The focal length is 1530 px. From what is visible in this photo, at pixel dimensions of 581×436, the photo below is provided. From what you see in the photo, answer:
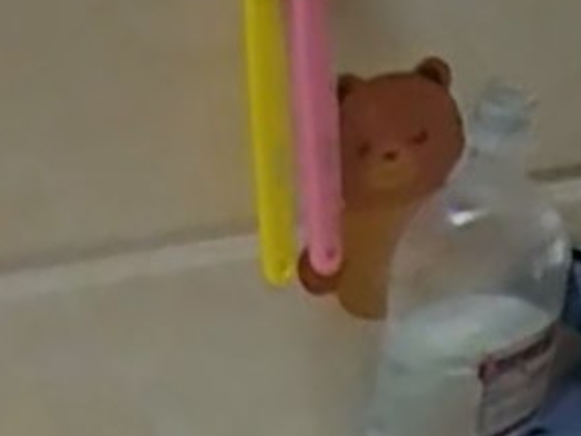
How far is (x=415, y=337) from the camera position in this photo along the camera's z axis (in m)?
0.549

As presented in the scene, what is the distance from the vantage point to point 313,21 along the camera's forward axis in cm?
50.0

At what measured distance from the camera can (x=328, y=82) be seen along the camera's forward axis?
20.27 inches

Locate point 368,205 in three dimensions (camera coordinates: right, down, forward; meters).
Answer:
(0.029, -0.004, 0.564)

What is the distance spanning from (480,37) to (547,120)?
1.93 inches

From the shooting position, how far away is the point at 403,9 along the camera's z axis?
1.772ft

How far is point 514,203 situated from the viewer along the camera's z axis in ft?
1.767

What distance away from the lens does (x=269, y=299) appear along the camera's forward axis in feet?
1.835

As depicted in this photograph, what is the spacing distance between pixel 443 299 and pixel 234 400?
88 millimetres

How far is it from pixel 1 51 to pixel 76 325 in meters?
0.099

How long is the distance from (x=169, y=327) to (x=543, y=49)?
17.1cm

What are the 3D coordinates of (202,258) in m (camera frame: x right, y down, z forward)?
(-0.031, 0.014, 0.545)

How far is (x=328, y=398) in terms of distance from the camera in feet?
1.904

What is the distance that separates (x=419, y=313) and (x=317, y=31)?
0.112 m

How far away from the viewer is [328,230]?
1.718ft

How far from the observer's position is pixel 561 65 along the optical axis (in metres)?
0.568

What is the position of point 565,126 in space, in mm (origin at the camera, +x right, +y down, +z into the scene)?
(106, -35, 583)
